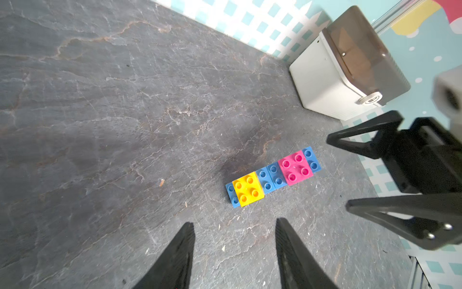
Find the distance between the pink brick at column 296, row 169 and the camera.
20.1 cm

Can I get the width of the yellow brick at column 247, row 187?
3.3 cm

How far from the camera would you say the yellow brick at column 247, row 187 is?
21.3 cm

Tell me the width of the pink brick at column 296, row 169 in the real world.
3.3 cm

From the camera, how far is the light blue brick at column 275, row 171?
21.5 cm

